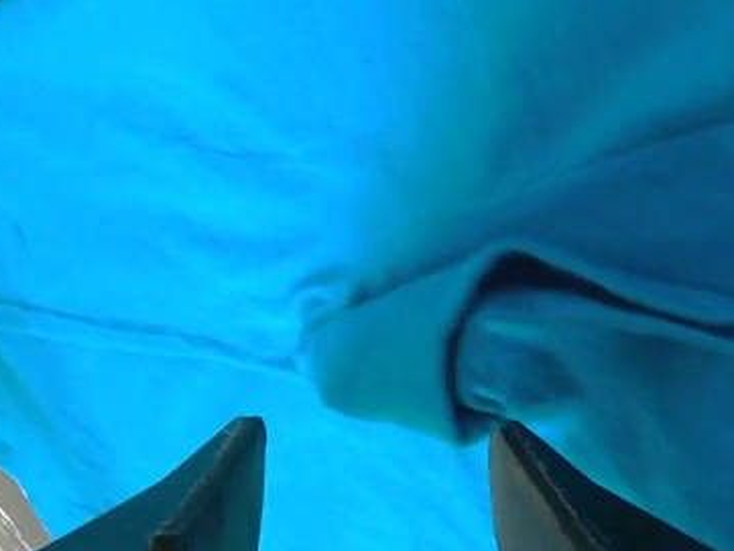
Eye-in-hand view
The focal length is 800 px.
camera range to pixel (149, 151): 215 millimeters
camera range to pixel (519, 330): 147 millimeters
camera range to pixel (328, 23): 149 millimeters
camera range to pixel (123, 68): 204 millimeters
camera range to pixel (578, 369): 144 millimeters
camera range to pixel (141, 395): 308 millimeters
estimated depth of pixel (592, 452): 151 millimeters
pixel (149, 151)–pixel (123, 68) distance: 22 millimeters
